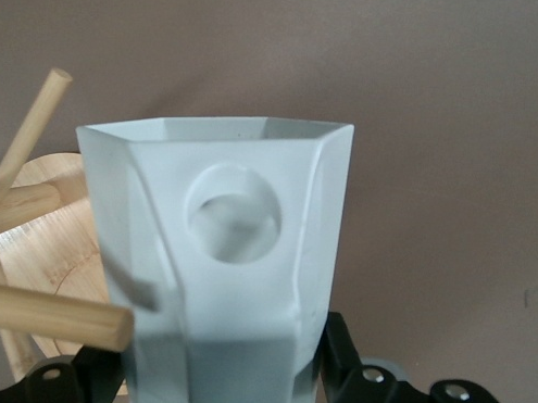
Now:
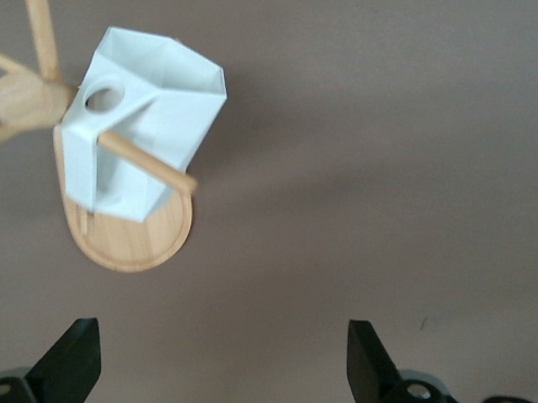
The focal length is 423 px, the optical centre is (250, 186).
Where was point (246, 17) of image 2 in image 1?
[168, 25]
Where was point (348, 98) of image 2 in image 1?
[328, 72]
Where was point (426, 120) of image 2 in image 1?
[430, 61]
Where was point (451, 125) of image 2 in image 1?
[461, 55]
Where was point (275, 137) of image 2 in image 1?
hidden
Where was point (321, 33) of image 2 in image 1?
[265, 8]
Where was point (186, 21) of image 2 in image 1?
[97, 57]
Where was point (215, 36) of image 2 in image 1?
[140, 61]
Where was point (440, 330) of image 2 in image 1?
out of view
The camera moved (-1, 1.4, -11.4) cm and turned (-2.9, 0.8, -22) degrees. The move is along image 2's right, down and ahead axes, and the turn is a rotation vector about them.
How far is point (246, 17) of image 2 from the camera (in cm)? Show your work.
Same point in image 1: (168, 25)
Lens distortion: small
Corrected for the turn = (168, 25) rotated by (2.9, -0.8, 22) degrees = (232, -21)
Parallax in y = -21 - 17 = -38 px
Pixels from centre = -21 - 186 = -207 px
Depth = (focal length · move down - pixels from centre · move ahead) / parallax = (423 · 1.4 - (-207) · (-11.4)) / (-38) = (592.2 - 2359.8) / (-38) = -1767.6 / (-38) = 46.5 cm
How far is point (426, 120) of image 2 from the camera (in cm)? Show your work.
Same point in image 1: (430, 61)
Lens distortion: small
Corrected for the turn = (430, 61) rotated by (2.9, -0.8, 22) degrees = (463, 115)
Parallax in x = 463 - 426 = 37 px
Pixels from centre = 463 - 250 = 213 px
Depth = (focal length · move right - pixels from centre · move ahead) / parallax = (423 · (-1) - 213 · (-11.4)) / 37 = (-423 - (-2428.2)) / 37 = 2005.2 / 37 = 54.2 cm
